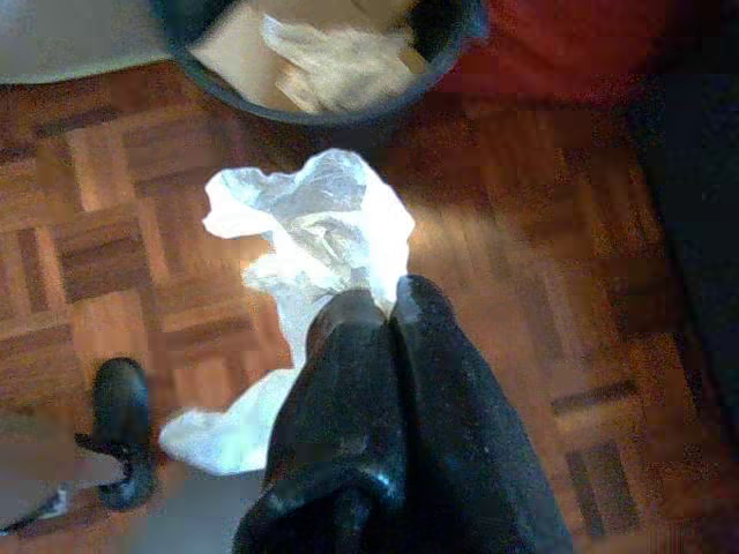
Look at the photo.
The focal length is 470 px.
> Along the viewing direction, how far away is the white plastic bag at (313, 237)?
Roughly 4.4 in
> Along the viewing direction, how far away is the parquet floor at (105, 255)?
Roughly 24.9 in
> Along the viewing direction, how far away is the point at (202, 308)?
Roughly 24.8 in
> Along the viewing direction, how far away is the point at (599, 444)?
Roughly 25.1 in
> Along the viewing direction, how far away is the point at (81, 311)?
Roughly 24.6 in
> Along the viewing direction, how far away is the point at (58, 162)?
Roughly 25.2 in
